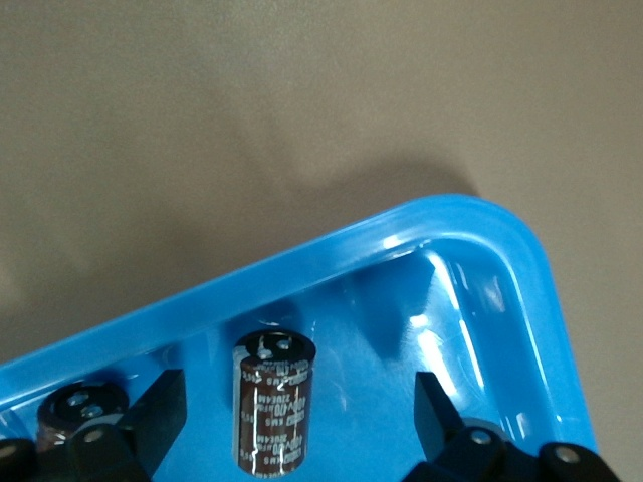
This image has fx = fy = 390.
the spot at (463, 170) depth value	14.4 centimetres
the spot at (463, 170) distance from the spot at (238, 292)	9.2 centimetres
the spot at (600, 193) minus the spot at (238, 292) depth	2.9 centimetres
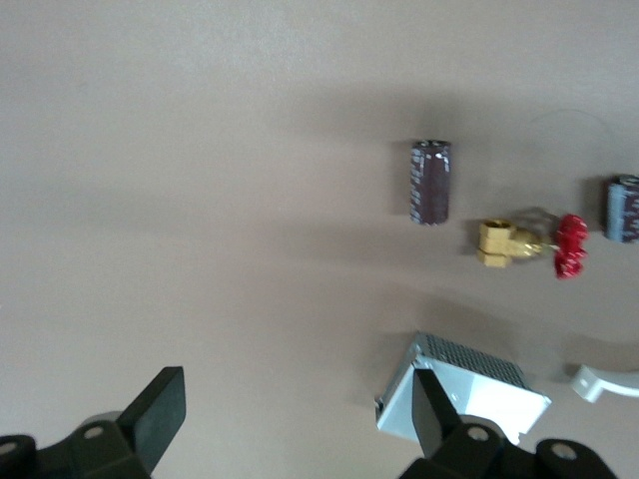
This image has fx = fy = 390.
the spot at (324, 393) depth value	41.3 centimetres
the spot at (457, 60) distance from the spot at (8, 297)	47.7 centimetres
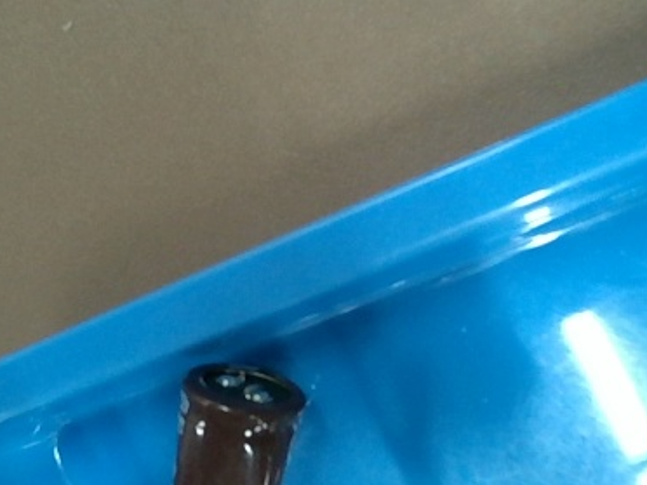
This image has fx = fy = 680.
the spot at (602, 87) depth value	15.4 centimetres
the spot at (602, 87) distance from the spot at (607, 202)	2.5 centimetres
